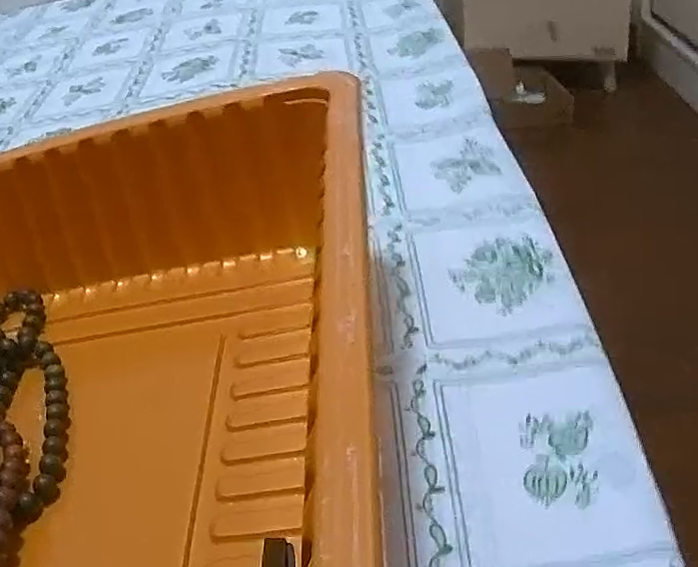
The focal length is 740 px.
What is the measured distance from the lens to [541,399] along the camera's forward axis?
25.3 centimetres

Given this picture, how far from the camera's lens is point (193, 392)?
0.240 m

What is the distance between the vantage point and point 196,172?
29.8 cm

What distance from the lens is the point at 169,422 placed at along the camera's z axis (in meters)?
0.230

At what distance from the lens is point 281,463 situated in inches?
8.08

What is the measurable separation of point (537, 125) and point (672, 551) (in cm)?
154.1

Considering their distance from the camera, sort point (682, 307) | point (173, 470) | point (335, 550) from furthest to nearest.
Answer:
1. point (682, 307)
2. point (173, 470)
3. point (335, 550)

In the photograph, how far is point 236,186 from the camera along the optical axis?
0.299 metres

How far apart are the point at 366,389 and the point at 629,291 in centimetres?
112.0

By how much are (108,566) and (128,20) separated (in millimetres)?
642

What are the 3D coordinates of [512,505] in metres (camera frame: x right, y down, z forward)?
(0.050, 0.066, 0.218)

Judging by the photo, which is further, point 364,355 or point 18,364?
point 18,364

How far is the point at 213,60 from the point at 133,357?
367 millimetres

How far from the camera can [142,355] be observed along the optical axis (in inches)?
10.48

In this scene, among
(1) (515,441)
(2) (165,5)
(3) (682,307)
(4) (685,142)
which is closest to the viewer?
(1) (515,441)

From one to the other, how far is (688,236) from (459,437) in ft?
3.879

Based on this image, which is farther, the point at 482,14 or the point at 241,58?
the point at 482,14

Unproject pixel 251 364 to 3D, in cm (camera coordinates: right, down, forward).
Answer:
(-3.2, 2.6, 24.6)

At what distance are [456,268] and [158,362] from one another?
131 millimetres

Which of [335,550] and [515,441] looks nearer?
[335,550]

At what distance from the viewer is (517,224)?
1.123 feet

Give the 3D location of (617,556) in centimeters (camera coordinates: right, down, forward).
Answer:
(7.9, 7.7, 19.9)

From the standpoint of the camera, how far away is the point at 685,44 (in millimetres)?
1673
